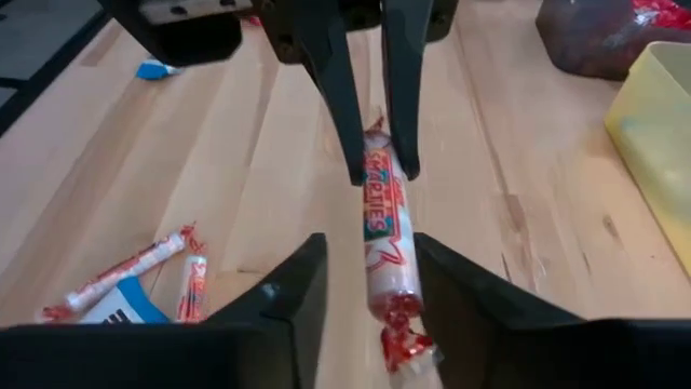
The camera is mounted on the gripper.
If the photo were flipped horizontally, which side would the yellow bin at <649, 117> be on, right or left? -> left
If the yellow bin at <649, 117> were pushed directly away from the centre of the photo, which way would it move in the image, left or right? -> right
